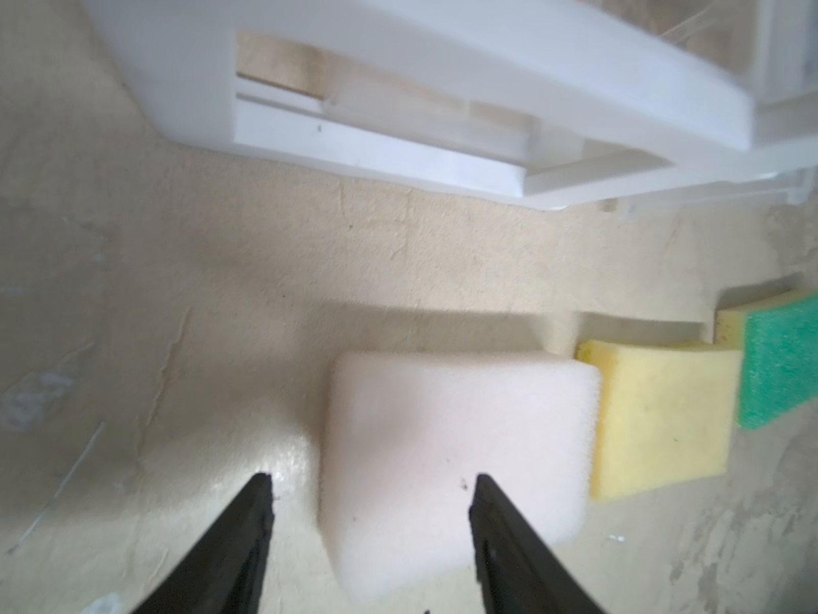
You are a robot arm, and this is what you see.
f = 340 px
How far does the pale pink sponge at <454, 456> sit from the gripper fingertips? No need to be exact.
Straight-line range from the fingertips to the pale pink sponge at <454, 456>: 3 centimetres.

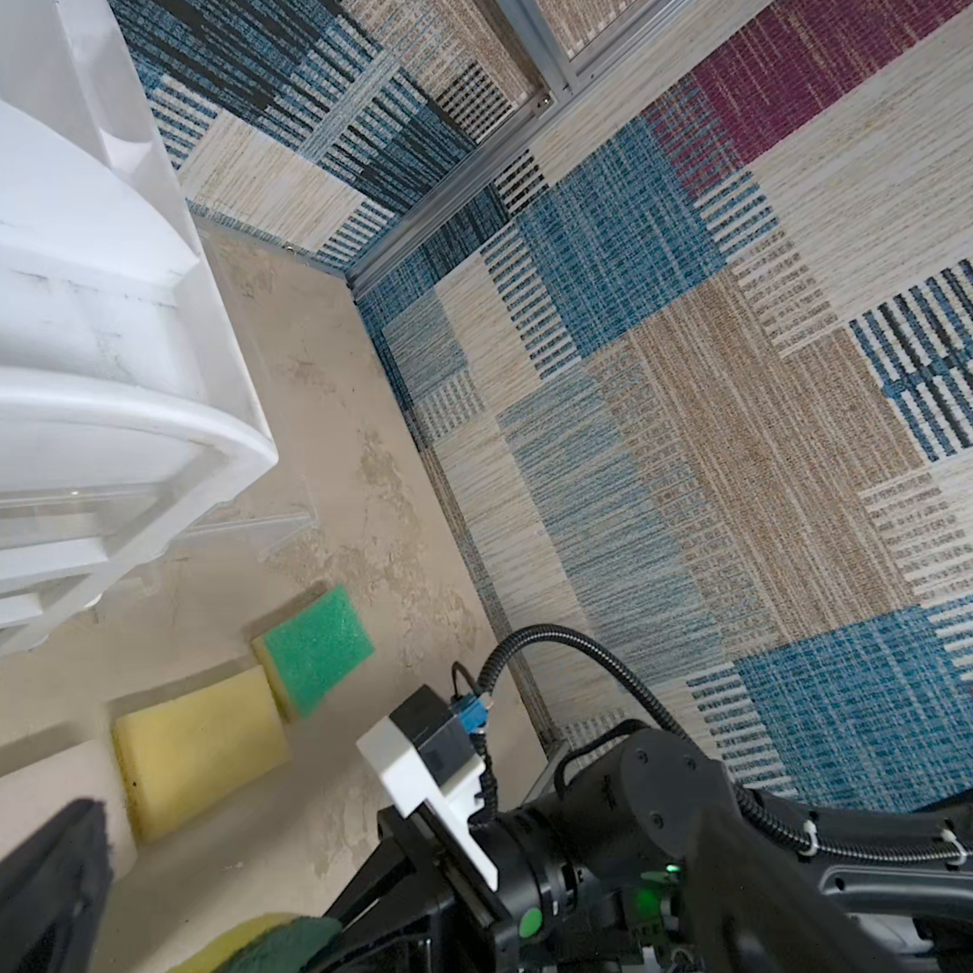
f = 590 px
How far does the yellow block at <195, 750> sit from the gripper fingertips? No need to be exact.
Straight-line range from the fingertips to the yellow block at <195, 750>: 34 centimetres.

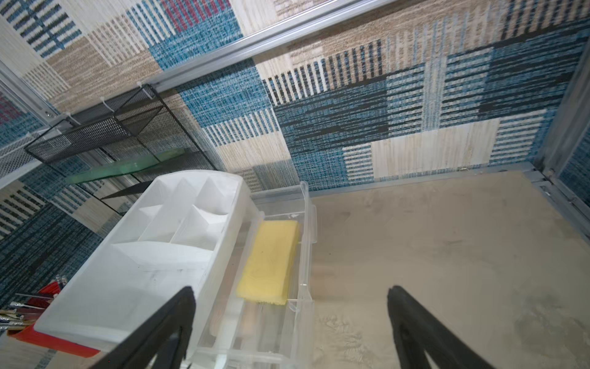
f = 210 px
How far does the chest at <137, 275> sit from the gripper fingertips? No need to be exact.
Straight-line range from the fingertips to the chest at <137, 275>: 33 centimetres.

